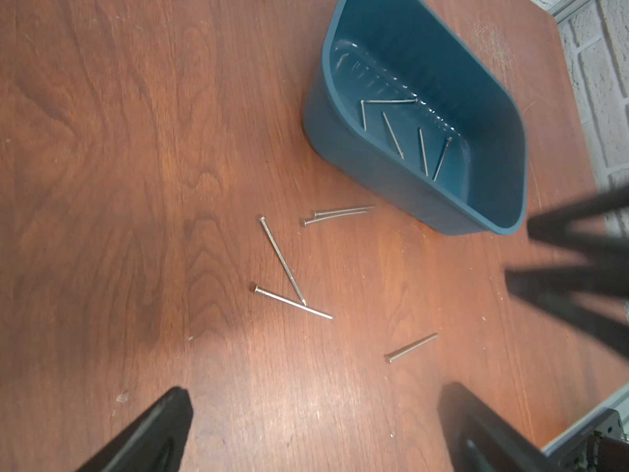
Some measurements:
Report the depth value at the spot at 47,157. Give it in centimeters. ~16.0 centimetres
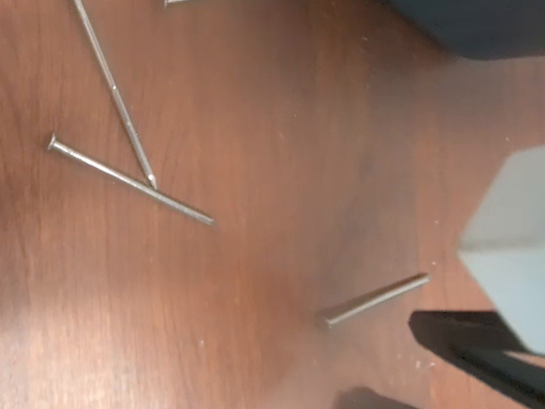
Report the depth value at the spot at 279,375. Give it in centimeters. ~22.9 centimetres
